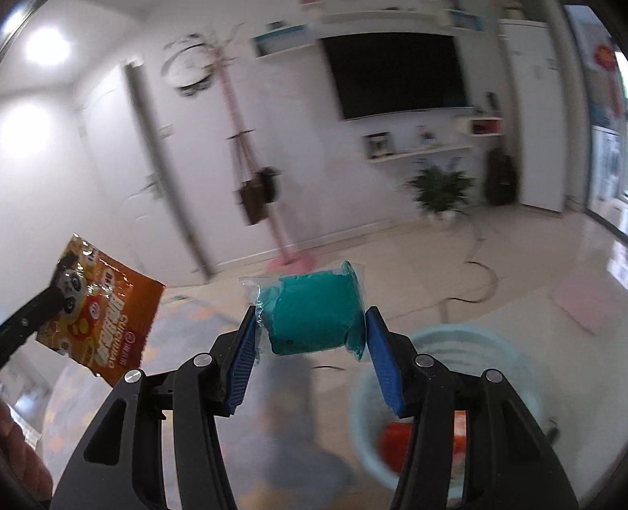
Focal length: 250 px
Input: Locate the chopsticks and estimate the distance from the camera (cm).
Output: Chopsticks not found
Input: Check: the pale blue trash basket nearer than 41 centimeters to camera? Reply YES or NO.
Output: YES
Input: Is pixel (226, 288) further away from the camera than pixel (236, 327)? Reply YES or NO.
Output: YES
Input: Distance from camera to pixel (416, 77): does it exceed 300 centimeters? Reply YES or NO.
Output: NO
